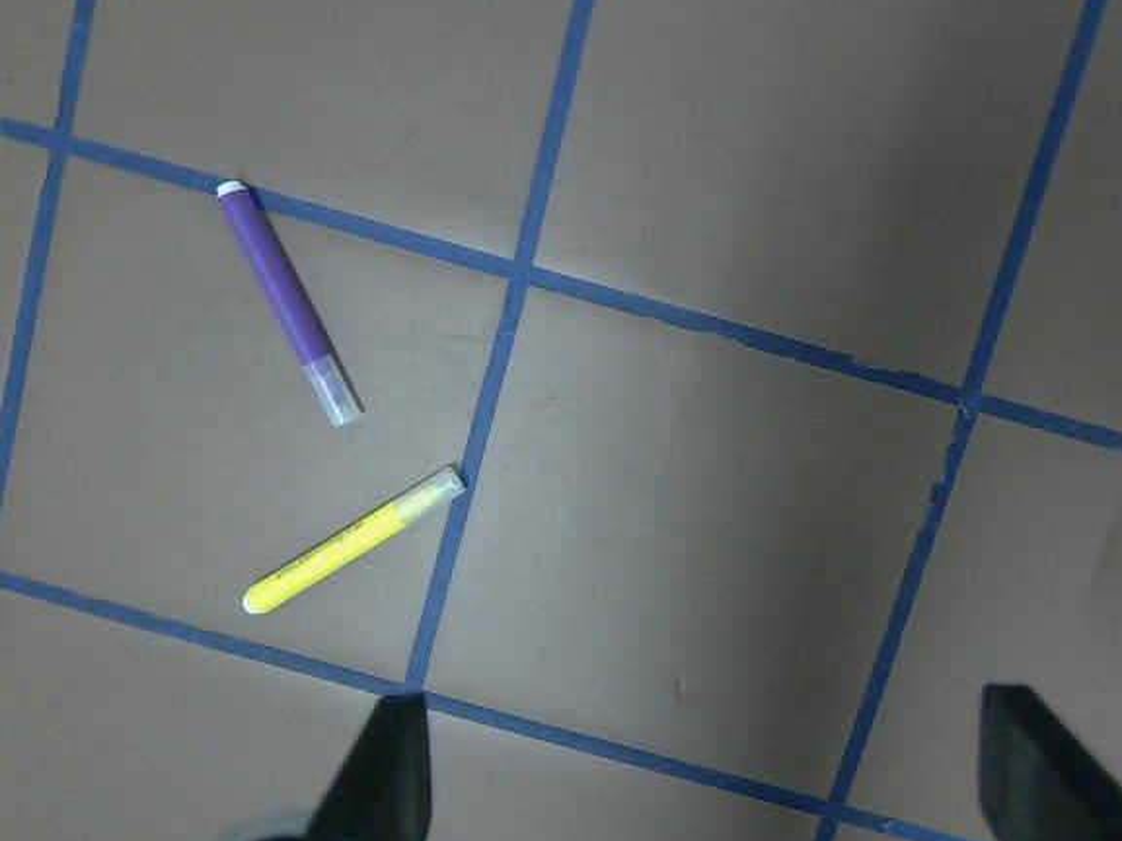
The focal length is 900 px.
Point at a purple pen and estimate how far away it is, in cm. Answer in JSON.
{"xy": [248, 220], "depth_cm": 45.0}
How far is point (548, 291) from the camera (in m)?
0.463
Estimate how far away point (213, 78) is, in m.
0.452
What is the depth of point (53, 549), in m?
0.486
